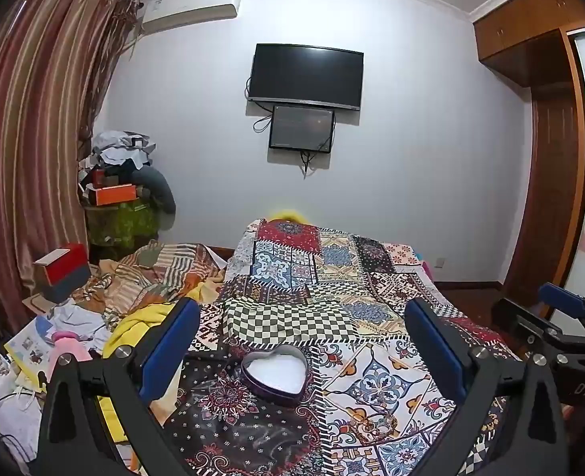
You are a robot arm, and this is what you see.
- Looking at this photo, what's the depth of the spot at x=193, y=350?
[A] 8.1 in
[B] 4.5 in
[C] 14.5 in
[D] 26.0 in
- C
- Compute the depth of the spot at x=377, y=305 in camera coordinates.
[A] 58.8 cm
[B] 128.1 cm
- A
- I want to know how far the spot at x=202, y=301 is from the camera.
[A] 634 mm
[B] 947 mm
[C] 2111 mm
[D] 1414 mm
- A
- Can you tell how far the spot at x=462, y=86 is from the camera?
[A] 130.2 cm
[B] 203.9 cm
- A
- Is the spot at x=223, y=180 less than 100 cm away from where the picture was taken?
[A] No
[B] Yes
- A
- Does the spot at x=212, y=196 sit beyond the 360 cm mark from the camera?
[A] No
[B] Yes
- A
